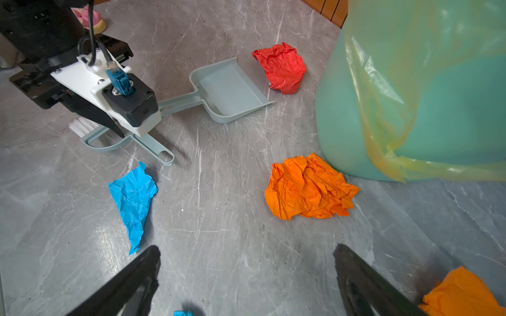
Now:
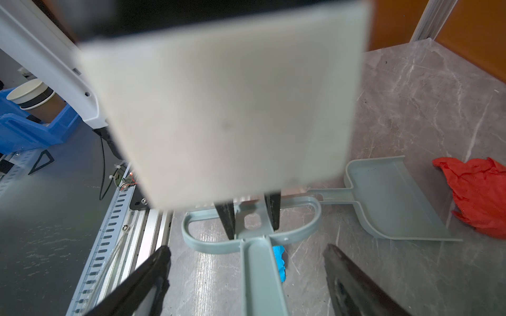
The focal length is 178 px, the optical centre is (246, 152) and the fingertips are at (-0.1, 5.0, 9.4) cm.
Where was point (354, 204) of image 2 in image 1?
[203, 103]
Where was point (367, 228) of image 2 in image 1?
[216, 118]
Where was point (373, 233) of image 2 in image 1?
[221, 120]
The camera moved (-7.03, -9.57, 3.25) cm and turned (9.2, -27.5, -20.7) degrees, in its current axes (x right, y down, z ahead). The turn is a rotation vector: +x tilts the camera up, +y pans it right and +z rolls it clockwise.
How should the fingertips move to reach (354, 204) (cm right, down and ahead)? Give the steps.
Same point in image 1: (203, 103)
Lens distortion: small, but non-square pixels can throw off triangulation
Estimated depth ≈ 27.5 cm
Right of the camera ≈ 16.7 cm
Down from the camera ≈ 7.6 cm
Offset = (right, down, depth) - fingertips = (16.7, 7.6, 27.5) - (-0.1, 5.0, 9.4) = (16.8, 2.6, 18.1) cm
Between the fingers? no
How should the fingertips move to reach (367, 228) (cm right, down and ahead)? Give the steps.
Same point in image 1: (216, 118)
Lens distortion: small, but non-square pixels can throw off triangulation
Estimated depth ≈ 25.2 cm
Right of the camera ≈ 17.1 cm
Down from the camera ≈ 10.1 cm
Offset = (right, down, depth) - fingertips = (17.1, 10.1, 25.2) - (-0.1, 5.0, 9.4) = (17.2, 5.1, 15.8) cm
Between the fingers? no
